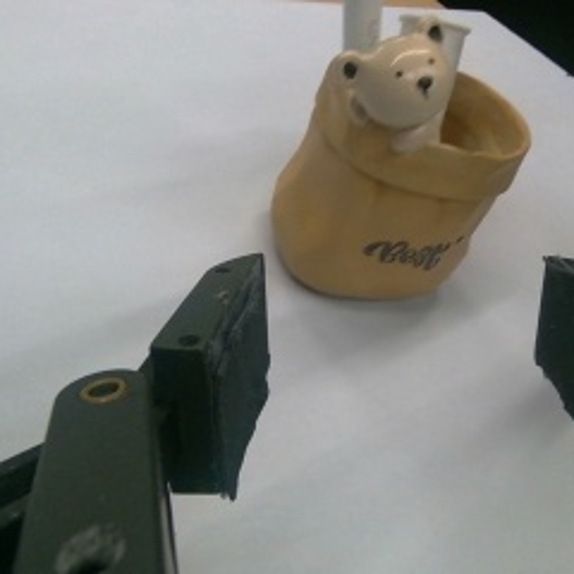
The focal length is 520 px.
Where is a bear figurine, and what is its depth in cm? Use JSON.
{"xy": [395, 77], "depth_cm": 14.3}
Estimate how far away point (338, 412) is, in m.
0.179
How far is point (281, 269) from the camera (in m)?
0.215
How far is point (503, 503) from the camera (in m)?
0.175
